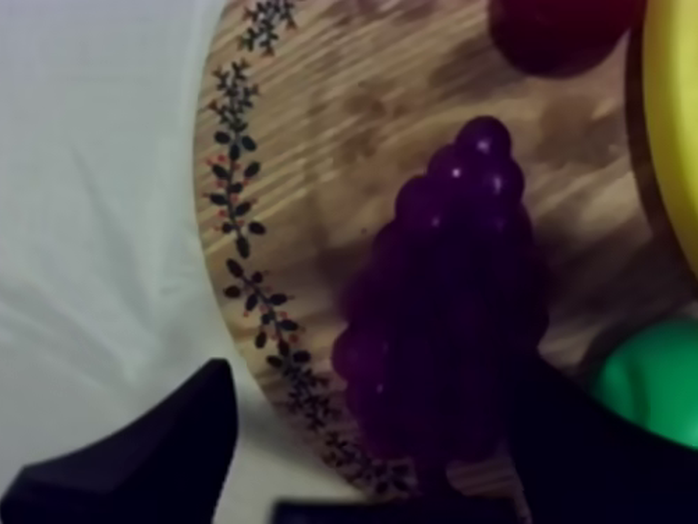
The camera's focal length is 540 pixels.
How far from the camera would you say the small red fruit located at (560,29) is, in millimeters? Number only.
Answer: 148
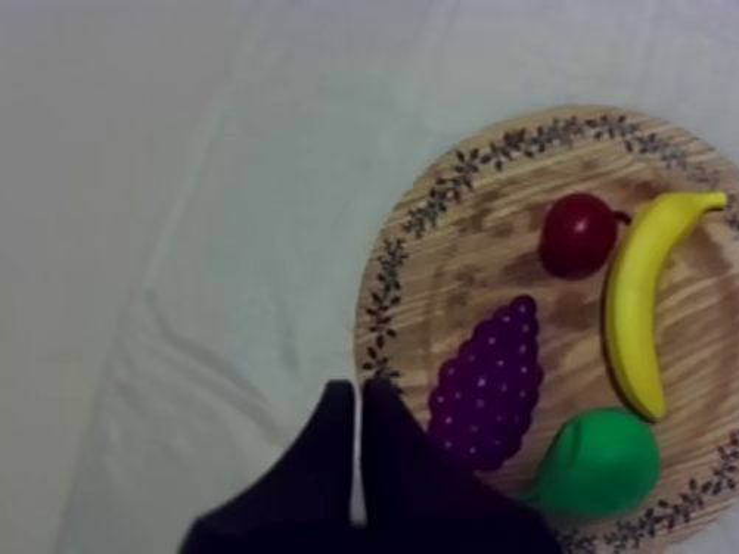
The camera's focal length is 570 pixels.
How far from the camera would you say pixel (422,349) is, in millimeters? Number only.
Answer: 414
